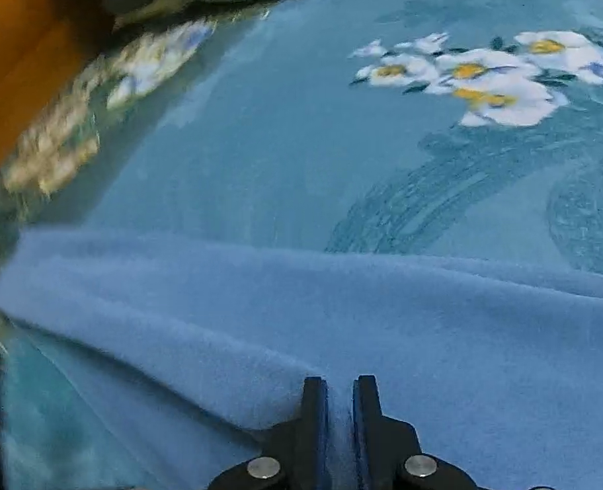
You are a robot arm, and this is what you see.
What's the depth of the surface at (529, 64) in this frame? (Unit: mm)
247
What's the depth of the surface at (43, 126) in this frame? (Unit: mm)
622
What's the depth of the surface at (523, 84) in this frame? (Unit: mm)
238
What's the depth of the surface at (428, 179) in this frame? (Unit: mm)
222
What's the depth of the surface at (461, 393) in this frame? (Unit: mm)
138
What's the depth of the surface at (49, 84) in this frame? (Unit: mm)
697
